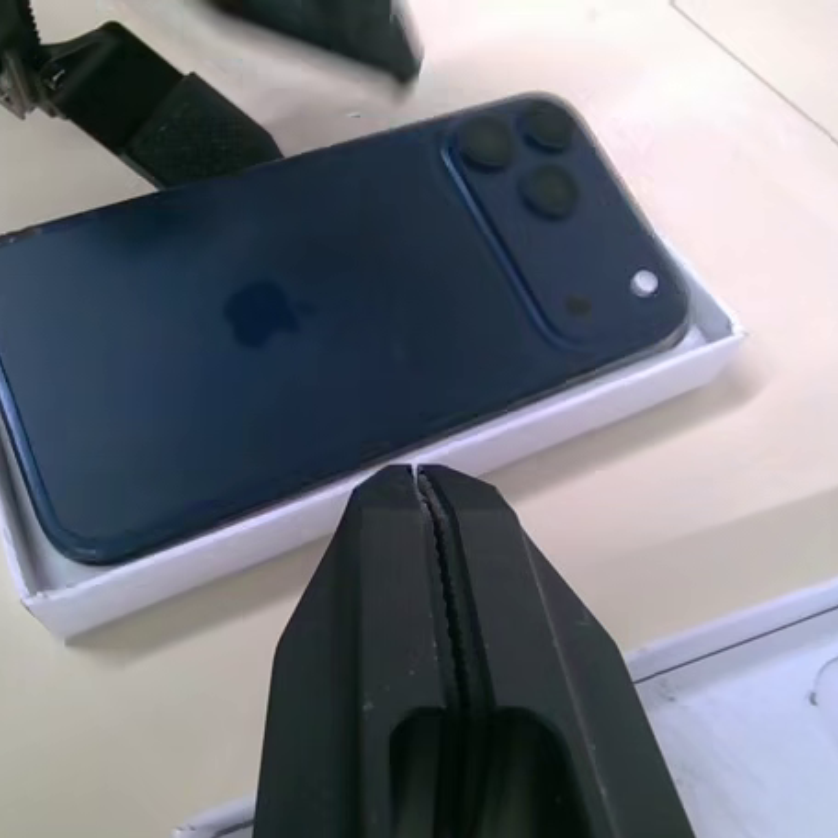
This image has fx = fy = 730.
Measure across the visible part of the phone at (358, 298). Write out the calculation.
Actual span ≈ 15.9 cm
Opposite edges: (4, 419), (634, 205)
Span in the image = sqrt((634 - 4)^2 + (419 - 205)^2) = 665 px
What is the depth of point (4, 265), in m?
0.161
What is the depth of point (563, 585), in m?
0.072
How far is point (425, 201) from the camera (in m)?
0.178
